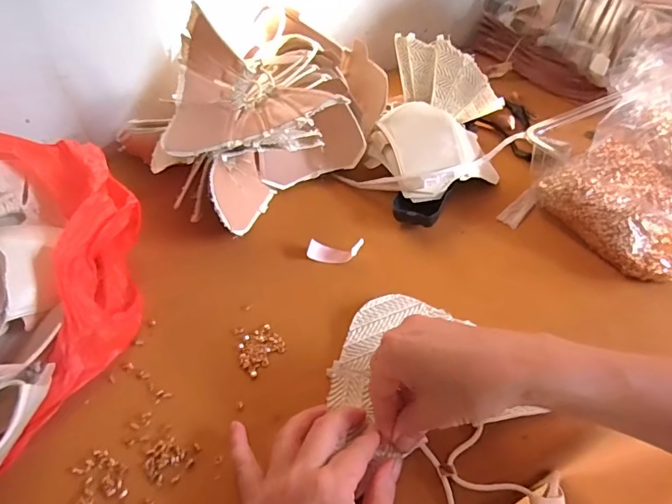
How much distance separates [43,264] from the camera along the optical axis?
420 mm

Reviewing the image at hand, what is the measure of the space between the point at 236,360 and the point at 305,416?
96 mm

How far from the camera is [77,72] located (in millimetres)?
600

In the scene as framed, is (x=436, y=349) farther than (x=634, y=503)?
No

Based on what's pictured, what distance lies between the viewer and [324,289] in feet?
1.48

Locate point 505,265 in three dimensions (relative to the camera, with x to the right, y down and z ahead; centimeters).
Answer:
(16.7, 1.4, 45.7)

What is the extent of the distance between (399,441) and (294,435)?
7.5 cm

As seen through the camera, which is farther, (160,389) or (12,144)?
(12,144)

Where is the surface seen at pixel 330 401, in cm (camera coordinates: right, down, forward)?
(-0.4, 11.8, 37.0)

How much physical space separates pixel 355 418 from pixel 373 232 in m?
0.21

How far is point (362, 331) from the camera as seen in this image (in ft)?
1.33

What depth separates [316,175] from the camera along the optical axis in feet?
1.87

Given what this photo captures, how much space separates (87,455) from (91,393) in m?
0.05

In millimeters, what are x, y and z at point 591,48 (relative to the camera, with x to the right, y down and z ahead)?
(317, -252, 577)

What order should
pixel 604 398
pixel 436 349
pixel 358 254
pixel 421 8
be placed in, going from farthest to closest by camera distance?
pixel 421 8, pixel 358 254, pixel 436 349, pixel 604 398

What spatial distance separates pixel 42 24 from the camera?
0.56 m

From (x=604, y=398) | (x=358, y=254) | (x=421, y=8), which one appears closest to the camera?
(x=604, y=398)

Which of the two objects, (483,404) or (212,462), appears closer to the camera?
(483,404)

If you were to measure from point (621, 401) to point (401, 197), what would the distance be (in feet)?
1.01

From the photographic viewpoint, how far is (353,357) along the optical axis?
0.39m

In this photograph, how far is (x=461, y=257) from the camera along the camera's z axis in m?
0.47

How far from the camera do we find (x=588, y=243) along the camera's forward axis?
0.45 m
